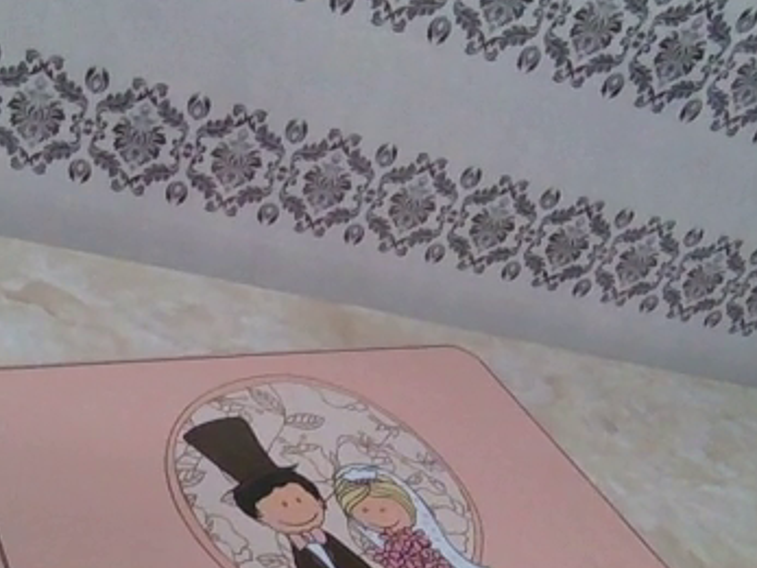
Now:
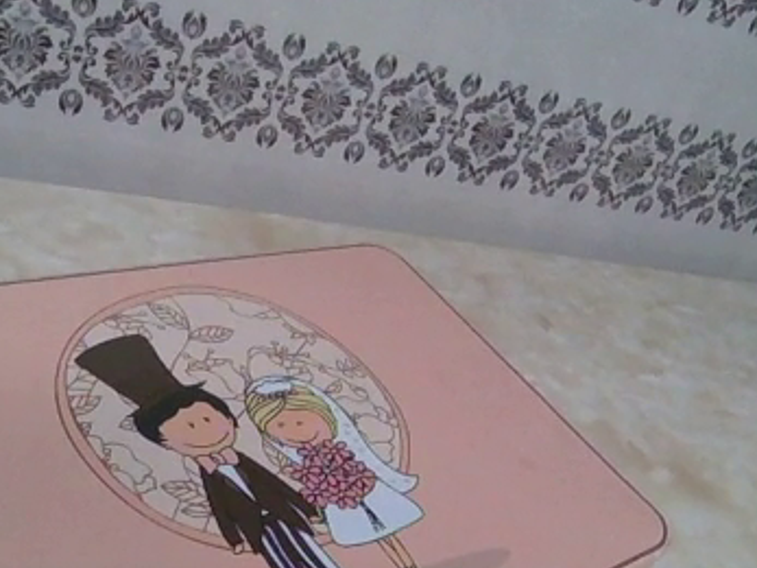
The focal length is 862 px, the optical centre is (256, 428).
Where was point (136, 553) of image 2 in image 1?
out of view
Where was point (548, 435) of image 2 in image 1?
[614, 539]
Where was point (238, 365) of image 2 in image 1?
[328, 452]
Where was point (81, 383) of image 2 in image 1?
[188, 458]
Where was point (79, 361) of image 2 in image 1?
[187, 437]
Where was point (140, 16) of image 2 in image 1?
[248, 121]
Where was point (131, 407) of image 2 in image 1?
[232, 483]
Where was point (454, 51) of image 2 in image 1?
[537, 167]
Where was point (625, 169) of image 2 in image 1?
[695, 284]
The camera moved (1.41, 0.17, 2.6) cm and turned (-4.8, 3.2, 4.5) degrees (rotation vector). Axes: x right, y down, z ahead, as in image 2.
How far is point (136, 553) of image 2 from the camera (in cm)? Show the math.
Match in image 1: out of view, so can't triangulate
Estimated depth ≈ 22.7 cm
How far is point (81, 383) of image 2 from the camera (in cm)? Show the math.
Match in image 1: (188, 458)
Lens distortion: small
Corrected for the turn = (188, 458) rotated by (4.8, -3.2, -4.5) degrees = (139, 393)
Disparity in x = 139 - 81 = 58 px
Pixels from centre = 139 - 256 = -117 px
Depth = (focal length · move right - pixels from centre · move ahead) / disparity = (862 · 1.41 - (-117) · 2.6) / 58 = (1215.42 - (-304.2)) / 58 = 1519.62 / 58 = 26.2 cm
